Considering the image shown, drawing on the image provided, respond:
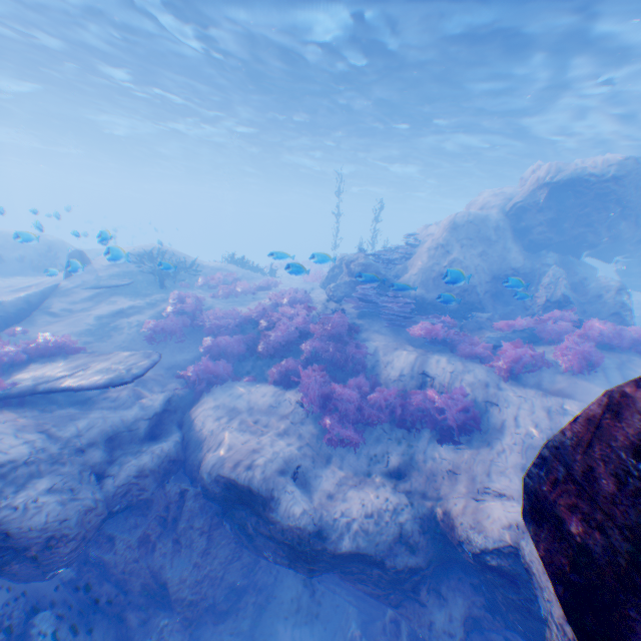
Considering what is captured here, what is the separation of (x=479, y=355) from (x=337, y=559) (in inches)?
263

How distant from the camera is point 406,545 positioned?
615 centimetres

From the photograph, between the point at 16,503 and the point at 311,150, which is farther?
the point at 311,150

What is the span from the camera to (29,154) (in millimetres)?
44750

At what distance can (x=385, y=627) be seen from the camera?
7.63 meters

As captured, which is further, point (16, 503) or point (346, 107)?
point (346, 107)

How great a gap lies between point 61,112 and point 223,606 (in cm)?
3563

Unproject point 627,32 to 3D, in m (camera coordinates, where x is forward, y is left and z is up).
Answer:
(11.52, -11.03, 10.35)

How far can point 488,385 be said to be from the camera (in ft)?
27.9

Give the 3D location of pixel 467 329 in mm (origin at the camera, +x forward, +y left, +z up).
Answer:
(11414, -5226, -303)

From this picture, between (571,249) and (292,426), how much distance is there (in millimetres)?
14256

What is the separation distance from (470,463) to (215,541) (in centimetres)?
625

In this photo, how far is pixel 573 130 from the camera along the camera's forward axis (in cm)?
1964

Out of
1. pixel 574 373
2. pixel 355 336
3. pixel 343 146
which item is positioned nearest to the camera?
pixel 574 373

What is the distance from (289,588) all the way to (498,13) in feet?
66.4

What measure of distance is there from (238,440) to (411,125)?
2253 cm

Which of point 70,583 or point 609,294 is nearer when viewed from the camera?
point 70,583

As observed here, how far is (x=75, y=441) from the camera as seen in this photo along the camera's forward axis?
6.56m

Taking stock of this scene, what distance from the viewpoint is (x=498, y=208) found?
48.4 feet

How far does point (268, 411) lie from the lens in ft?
29.5

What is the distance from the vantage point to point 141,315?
1205cm

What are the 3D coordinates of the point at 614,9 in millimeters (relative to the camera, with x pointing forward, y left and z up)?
(10602, -9724, 10287)

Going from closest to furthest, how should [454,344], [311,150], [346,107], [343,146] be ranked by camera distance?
[454,344] < [346,107] < [343,146] < [311,150]
